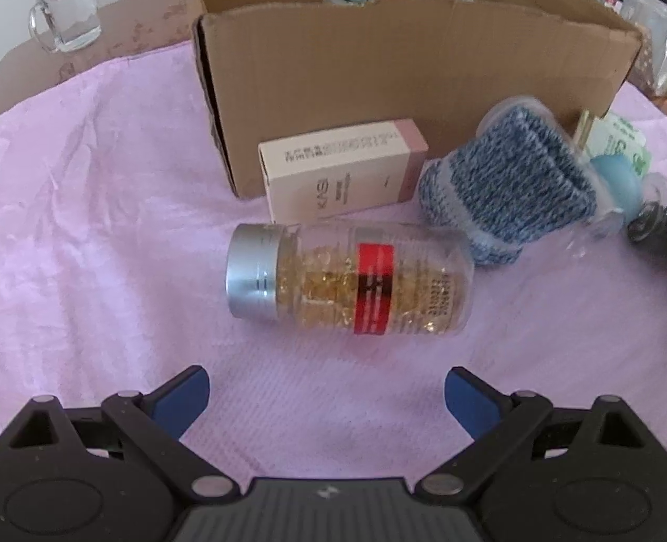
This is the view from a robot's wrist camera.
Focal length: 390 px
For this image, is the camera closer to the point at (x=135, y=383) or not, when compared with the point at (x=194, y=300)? yes
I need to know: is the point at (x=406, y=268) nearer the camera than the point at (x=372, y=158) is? yes
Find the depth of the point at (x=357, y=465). 138 mm.
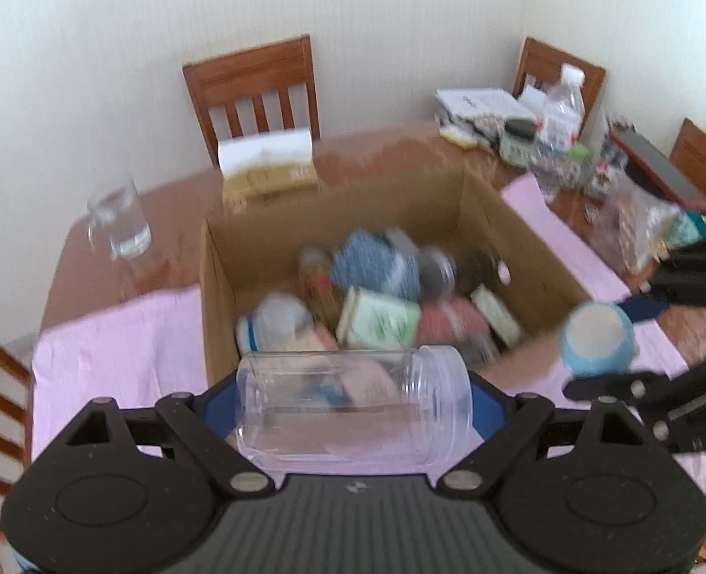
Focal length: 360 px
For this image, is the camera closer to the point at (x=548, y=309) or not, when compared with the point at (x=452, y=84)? yes
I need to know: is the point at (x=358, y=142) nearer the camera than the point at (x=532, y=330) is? no
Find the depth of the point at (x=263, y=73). 909 mm.
